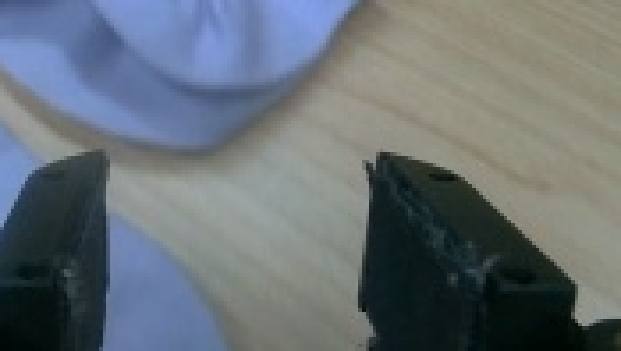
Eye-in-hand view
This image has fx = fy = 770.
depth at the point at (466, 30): 20.5 centimetres
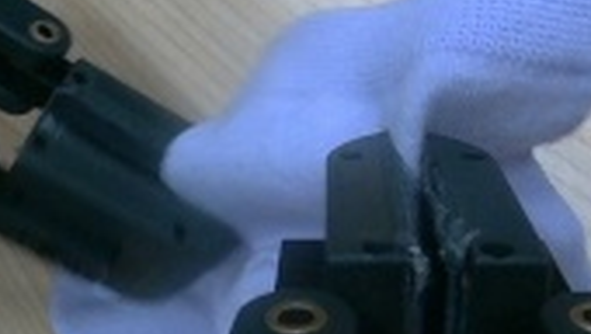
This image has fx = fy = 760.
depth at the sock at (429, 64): 10.3 centimetres
